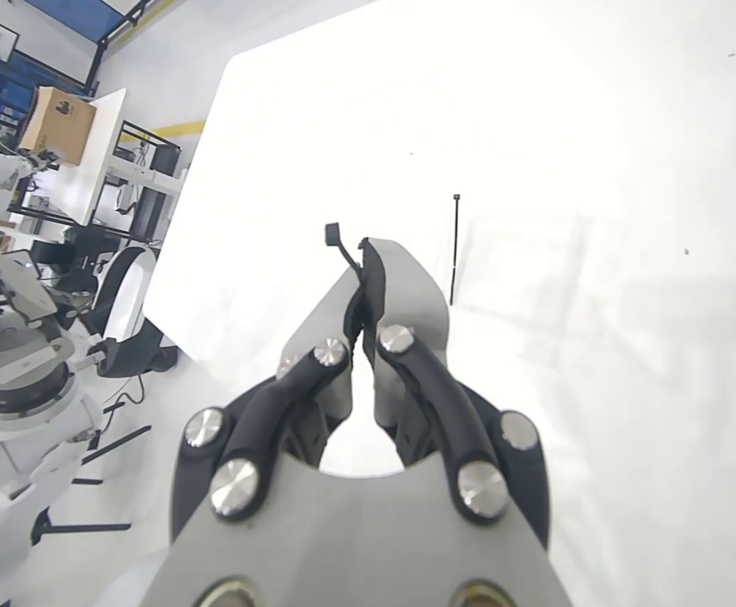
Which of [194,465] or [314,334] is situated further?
[314,334]

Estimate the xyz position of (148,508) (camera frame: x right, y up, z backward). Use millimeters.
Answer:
(-1221, -1139, -1949)

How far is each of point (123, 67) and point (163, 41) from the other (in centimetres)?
108.1

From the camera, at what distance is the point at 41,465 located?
0.36m

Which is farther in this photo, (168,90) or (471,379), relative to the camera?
(168,90)

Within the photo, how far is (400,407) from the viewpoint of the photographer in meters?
0.09

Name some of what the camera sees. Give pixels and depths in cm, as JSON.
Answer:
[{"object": "cardboard box", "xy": [57, 123], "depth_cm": 133.3}]

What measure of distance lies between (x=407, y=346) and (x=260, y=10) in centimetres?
260.2

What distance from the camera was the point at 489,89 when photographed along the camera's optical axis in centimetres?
29.1

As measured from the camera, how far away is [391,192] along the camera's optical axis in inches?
13.75

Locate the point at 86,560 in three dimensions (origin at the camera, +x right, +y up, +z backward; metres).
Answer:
(-1.883, -1.708, -2.361)

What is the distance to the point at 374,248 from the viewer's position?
4.27 inches

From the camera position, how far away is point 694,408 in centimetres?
19.9

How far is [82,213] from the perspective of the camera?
4.300ft

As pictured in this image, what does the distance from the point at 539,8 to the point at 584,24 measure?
49 millimetres

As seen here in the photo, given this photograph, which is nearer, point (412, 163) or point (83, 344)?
point (412, 163)

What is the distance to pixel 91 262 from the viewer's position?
2.67 metres

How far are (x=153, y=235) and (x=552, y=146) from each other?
2.93 metres
